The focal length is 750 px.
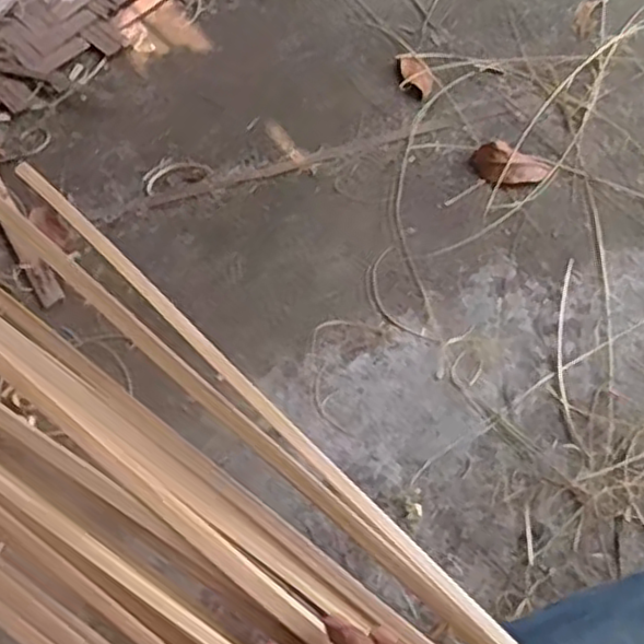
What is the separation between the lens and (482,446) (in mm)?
743

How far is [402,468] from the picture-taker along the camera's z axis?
0.735 m

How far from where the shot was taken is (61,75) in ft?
3.310

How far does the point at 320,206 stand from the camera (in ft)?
2.921

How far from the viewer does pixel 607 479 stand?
0.710 m

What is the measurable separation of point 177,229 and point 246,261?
10.0cm

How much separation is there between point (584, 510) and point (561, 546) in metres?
0.041

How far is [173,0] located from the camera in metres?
1.061

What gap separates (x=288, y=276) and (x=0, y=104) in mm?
471

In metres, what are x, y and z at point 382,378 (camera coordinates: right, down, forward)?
(0.063, 0.060, 0.784)

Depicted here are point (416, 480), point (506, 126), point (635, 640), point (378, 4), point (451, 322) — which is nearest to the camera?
point (635, 640)

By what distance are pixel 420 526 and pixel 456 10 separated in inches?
27.70

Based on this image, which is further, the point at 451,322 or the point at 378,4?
the point at 378,4

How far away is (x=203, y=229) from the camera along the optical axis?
88.9 cm

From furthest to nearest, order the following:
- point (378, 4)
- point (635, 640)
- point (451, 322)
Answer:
point (378, 4), point (451, 322), point (635, 640)

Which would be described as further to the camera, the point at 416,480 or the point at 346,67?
the point at 346,67

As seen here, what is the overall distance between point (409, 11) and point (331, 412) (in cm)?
59.2

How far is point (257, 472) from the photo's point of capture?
745 mm

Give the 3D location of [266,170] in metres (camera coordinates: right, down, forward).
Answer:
(-0.069, -0.187, 0.920)

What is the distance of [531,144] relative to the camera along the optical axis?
910 mm

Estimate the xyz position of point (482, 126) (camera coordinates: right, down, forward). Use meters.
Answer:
(0.201, -0.245, 0.931)

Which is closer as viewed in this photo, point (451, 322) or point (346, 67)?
point (451, 322)

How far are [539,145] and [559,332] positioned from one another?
0.254 meters
